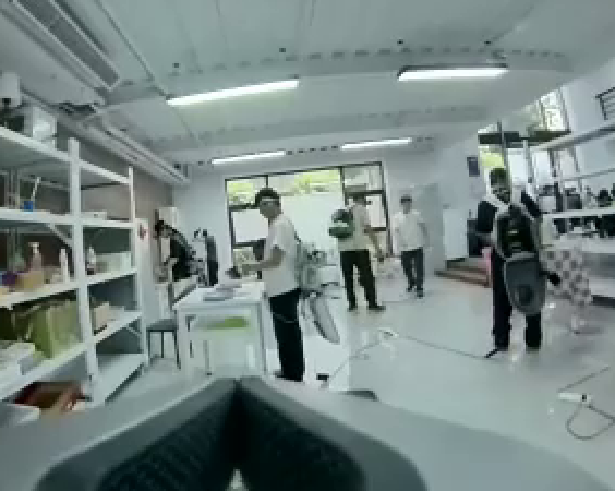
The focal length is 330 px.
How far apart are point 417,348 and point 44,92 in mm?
3927

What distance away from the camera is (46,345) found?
1447mm

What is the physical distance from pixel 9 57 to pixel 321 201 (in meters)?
4.56

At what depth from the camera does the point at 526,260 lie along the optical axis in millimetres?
2387

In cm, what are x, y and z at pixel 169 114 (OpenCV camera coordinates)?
(-169.0, -163.3, 363.0)

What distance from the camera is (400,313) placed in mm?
4202

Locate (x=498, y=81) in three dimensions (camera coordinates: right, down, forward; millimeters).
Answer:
(2654, -2106, 3960)

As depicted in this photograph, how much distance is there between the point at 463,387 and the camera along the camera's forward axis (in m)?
2.20

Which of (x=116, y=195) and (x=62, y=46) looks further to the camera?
(x=116, y=195)

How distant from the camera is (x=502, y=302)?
2.60 metres

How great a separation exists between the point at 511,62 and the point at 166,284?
4.78 metres

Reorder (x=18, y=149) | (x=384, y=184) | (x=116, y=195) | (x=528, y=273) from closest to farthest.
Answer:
(x=18, y=149) → (x=528, y=273) → (x=116, y=195) → (x=384, y=184)

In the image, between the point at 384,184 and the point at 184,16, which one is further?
the point at 384,184

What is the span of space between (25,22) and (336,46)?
257.9 cm

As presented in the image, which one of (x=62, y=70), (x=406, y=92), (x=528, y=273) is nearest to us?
(x=62, y=70)

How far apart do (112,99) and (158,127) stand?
53.45 inches

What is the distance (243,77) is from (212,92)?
1.580 feet

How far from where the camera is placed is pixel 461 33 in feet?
9.16

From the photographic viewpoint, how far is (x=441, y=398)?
2110mm

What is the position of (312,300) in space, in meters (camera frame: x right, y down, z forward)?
(0.045, 0.402, 2.443)

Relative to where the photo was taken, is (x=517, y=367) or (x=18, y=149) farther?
(x=517, y=367)

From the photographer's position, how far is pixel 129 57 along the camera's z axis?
2.26 metres

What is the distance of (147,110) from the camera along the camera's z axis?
3367 millimetres
